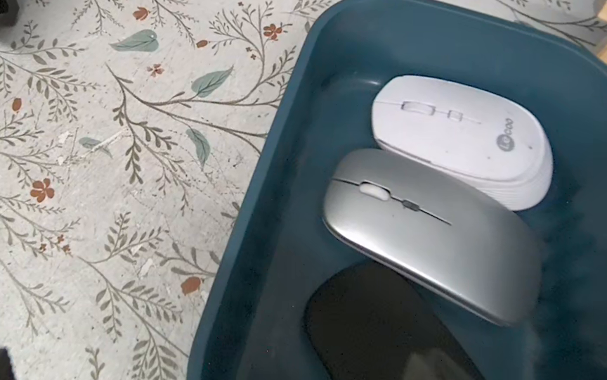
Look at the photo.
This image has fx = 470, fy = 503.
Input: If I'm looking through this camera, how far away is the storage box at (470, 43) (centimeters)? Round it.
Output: 28 cm
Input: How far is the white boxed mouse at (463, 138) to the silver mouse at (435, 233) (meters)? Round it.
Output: 0.05 m
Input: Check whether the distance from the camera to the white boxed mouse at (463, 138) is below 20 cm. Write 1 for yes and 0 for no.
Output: 0
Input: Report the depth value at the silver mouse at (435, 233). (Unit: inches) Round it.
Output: 10 in
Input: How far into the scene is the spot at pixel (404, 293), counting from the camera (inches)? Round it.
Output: 10 in
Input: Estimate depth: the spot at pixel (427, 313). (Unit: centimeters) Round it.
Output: 25 cm
